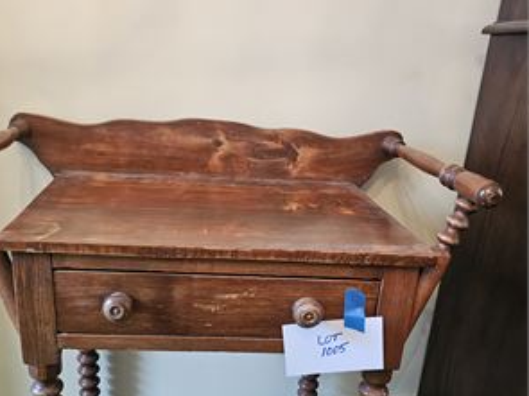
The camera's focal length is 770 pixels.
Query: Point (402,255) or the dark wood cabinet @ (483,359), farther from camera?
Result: The dark wood cabinet @ (483,359)
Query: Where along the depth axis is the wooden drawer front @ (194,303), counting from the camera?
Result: 956 mm
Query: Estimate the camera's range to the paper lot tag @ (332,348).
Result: 971 mm
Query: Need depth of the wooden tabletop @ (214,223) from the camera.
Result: 1001 mm
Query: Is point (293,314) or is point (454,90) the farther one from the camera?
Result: Point (454,90)
